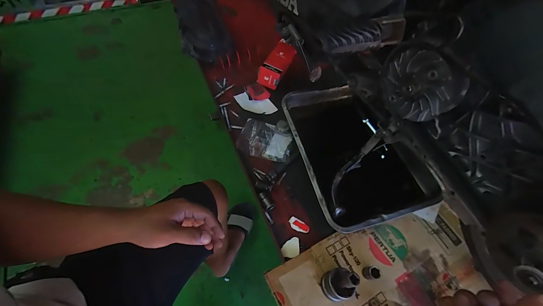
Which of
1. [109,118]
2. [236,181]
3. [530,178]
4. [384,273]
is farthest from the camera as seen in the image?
[109,118]

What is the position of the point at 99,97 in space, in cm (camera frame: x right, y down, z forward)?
(-107.3, -34.2, 149.9)

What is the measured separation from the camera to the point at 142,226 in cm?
34.7

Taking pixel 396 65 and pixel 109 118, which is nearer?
pixel 396 65

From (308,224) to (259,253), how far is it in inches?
19.22

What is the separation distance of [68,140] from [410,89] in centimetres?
180.4

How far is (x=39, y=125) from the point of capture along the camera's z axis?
1.34 metres

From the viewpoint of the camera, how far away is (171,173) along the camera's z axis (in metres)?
1.16

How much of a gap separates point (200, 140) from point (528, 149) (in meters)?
1.15

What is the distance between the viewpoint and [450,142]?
40.0 cm

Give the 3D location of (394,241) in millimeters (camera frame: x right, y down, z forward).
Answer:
(269, 194, 526)

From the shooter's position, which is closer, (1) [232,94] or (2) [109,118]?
(1) [232,94]

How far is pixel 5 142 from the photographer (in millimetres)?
1326

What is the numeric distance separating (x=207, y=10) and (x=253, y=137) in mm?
577

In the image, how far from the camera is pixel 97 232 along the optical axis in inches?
13.75

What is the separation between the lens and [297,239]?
0.52 metres

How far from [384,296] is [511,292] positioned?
26.1 centimetres

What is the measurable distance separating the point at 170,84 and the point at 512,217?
1.70 m

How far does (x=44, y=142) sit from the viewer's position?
4.627 ft

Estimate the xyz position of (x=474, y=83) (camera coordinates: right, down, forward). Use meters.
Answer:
(0.271, -0.093, 0.321)

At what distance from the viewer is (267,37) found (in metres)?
0.77

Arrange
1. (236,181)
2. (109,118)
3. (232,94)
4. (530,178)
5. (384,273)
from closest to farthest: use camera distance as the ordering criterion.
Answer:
(530,178) < (384,273) < (232,94) < (236,181) < (109,118)

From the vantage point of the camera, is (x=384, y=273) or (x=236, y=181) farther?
(x=236, y=181)
